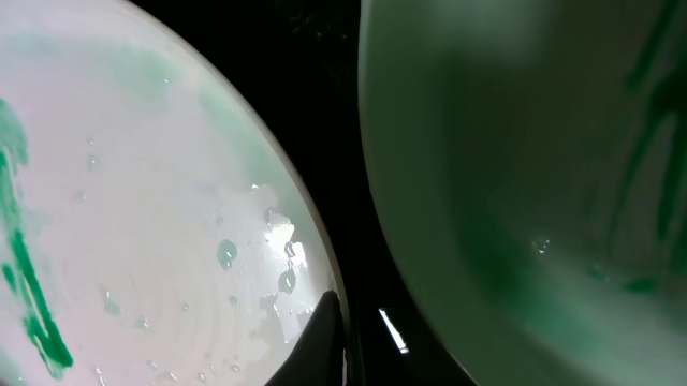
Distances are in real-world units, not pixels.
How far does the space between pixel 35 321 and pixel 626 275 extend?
19.3 cm

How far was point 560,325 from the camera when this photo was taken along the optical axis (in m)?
0.08

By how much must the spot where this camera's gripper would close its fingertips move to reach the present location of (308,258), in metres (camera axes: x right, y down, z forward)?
(-0.009, -0.016, 0.002)

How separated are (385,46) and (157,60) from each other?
0.195 feet

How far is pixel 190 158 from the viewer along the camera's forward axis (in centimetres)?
9.6

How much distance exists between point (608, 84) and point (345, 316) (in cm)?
7.9

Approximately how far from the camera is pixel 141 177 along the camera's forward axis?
0.10 m

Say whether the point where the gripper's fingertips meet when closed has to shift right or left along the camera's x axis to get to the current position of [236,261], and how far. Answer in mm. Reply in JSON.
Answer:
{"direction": "left", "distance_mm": 30}

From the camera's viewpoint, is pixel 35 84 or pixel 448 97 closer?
pixel 448 97

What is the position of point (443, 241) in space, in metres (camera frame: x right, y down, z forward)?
(0.025, 0.012, 0.084)

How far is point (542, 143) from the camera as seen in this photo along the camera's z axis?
0.07m

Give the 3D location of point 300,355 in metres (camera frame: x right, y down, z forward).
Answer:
(-0.007, 0.029, 0.061)

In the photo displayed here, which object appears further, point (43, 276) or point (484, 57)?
point (43, 276)

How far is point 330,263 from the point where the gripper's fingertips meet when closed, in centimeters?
1.6

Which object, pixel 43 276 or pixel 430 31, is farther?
pixel 43 276

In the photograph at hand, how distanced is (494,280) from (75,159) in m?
0.12

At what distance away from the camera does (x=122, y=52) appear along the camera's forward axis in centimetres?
9.1

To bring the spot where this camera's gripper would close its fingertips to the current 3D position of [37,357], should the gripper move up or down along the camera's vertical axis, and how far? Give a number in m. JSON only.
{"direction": "down", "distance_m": 0.032}

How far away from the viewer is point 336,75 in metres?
0.08

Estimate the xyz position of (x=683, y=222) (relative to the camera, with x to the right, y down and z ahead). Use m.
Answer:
(0.071, 0.006, 0.071)

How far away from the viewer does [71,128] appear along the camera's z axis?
10.3 centimetres

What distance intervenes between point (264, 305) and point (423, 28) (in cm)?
8.6

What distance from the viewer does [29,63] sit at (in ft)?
0.33

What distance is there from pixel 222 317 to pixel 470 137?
0.09 m

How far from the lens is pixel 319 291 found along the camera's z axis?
99mm
